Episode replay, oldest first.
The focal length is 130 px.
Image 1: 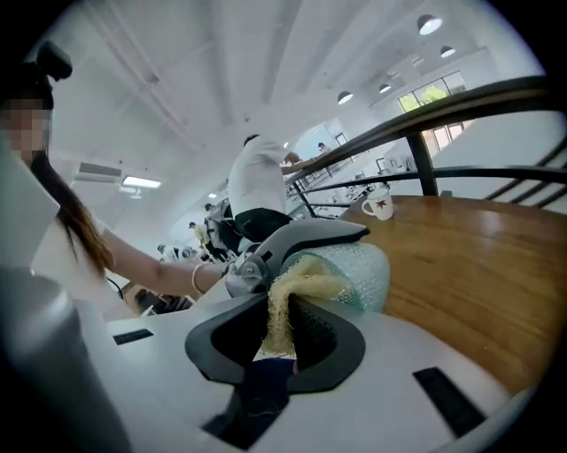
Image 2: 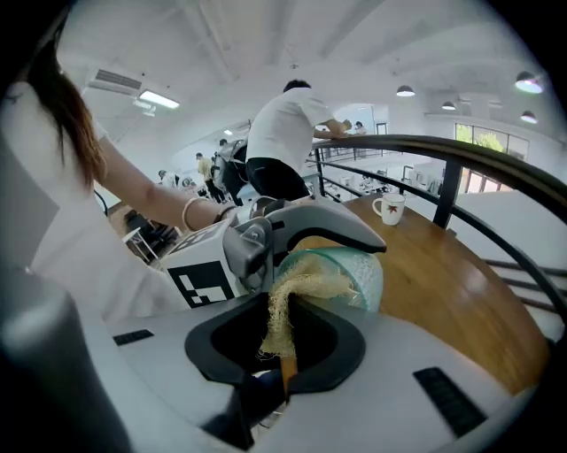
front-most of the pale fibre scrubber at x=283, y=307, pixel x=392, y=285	the pale fibre scrubber at x=283, y=307
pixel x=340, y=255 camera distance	0.097 m
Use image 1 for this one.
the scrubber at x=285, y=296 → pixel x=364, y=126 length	5.721 m
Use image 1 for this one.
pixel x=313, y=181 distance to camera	3.673 m
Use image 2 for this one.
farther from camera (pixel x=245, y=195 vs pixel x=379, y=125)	pixel x=379, y=125
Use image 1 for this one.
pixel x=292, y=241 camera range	0.124 m
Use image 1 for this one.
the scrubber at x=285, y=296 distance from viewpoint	0.093 m
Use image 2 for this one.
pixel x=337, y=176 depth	3.268 m
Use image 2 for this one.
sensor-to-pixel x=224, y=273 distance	0.101 m
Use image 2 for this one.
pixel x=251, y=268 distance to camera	0.100 m
